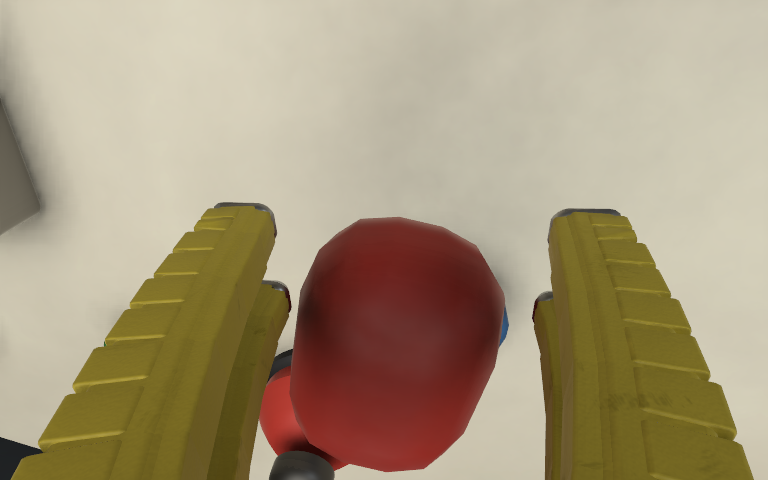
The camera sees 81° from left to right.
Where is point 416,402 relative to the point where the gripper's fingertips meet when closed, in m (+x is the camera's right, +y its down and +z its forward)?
(0.003, 0.045, 0.007)

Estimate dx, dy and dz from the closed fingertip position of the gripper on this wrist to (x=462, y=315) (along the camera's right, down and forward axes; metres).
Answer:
(0.018, 0.015, 0.002)

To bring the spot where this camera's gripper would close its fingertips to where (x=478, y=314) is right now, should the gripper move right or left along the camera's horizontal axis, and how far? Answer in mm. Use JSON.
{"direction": "right", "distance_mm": 24}

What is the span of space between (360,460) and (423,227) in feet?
0.313

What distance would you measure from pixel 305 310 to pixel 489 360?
6.8 cm

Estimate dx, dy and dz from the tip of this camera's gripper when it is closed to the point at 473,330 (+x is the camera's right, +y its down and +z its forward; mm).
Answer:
(22, 20, 2)

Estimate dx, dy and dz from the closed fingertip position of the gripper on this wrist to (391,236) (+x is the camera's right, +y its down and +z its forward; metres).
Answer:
(-0.005, -0.011, 0.014)

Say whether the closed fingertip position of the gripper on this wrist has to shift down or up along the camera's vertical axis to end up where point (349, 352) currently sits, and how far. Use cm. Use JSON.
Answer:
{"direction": "down", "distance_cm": 2.7}

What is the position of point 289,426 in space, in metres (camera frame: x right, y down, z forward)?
(-0.092, 0.181, 0.436)

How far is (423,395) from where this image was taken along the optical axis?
0.497 ft

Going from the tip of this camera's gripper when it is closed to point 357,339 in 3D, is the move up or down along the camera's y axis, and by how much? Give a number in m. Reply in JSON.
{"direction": "down", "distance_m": 0.023}

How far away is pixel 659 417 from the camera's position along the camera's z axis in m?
0.069

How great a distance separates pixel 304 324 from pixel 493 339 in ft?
0.219

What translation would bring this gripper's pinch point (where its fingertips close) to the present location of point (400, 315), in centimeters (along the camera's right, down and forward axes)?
(-0.2, 1.4, -0.1)

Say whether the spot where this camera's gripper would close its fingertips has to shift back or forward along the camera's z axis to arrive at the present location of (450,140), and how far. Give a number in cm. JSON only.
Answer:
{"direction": "forward", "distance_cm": 19.7}

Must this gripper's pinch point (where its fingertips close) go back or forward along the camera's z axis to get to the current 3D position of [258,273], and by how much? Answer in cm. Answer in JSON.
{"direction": "back", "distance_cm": 2.2}

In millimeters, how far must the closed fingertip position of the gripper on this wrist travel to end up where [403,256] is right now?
9

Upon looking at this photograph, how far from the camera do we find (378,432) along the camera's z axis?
0.163 m

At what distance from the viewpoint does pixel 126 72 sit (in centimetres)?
34.6

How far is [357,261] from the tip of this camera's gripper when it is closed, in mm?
18
